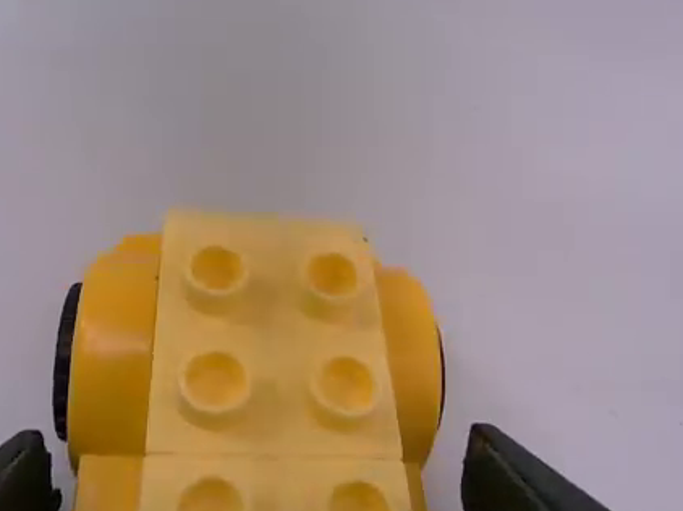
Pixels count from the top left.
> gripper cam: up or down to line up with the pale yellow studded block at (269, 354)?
up
